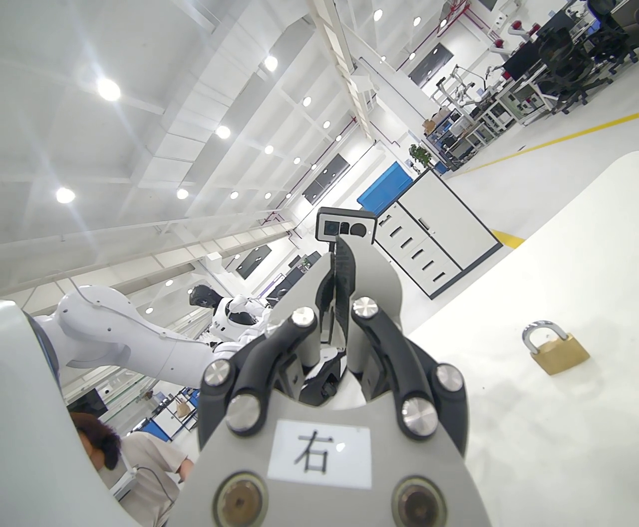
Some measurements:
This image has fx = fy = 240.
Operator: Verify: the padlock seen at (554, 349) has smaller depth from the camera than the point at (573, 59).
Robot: yes
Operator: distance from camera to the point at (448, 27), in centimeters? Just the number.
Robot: 577.8
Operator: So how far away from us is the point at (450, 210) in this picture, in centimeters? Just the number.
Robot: 192.3
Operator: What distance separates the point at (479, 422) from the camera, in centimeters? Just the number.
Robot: 26.5
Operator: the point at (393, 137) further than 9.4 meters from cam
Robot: no
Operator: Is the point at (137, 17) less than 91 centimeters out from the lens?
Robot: no
